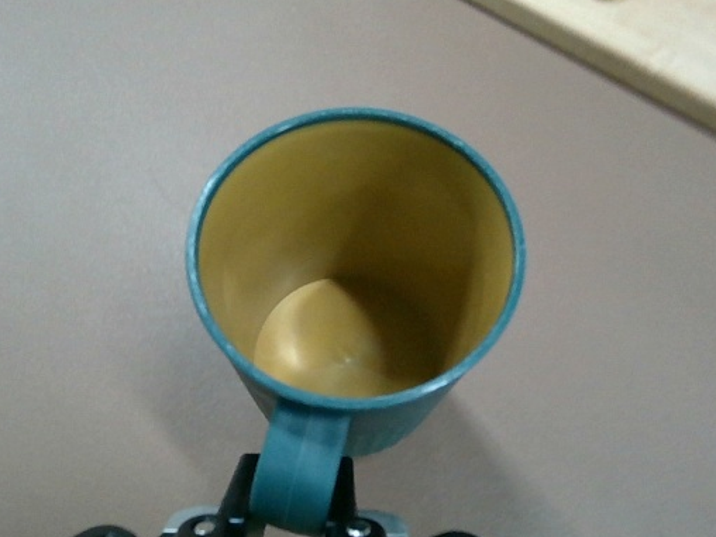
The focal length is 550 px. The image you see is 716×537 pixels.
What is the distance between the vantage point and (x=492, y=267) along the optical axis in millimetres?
145

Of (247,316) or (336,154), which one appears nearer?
(336,154)

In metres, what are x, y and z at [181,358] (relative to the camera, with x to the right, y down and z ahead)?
(-0.082, 0.042, 0.248)

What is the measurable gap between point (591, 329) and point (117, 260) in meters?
0.234

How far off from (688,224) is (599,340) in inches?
3.27

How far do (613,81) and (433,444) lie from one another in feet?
0.791

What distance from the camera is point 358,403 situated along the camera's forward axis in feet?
0.378

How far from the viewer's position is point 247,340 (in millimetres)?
196

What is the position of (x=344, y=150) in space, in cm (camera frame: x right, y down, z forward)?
(-0.4, -3.4, 16.0)

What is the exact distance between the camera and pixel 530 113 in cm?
32.0

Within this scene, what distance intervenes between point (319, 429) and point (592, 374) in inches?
6.55

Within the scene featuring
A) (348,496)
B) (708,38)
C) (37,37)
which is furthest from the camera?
(37,37)

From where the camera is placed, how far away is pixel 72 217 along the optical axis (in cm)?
29.1

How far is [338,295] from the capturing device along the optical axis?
0.221 meters

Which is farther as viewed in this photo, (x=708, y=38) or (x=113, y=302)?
(x=708, y=38)

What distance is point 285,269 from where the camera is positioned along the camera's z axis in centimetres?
20.4

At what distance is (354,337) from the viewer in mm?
214

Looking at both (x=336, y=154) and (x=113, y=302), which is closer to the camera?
(x=336, y=154)

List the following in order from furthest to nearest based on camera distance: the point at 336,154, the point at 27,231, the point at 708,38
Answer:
the point at 708,38 > the point at 27,231 > the point at 336,154

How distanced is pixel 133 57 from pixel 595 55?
28.6cm

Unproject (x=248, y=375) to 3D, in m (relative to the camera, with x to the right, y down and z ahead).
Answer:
(-0.024, 0.023, 0.116)

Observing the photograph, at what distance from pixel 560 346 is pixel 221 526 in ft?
0.593

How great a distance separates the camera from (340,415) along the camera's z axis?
119 mm
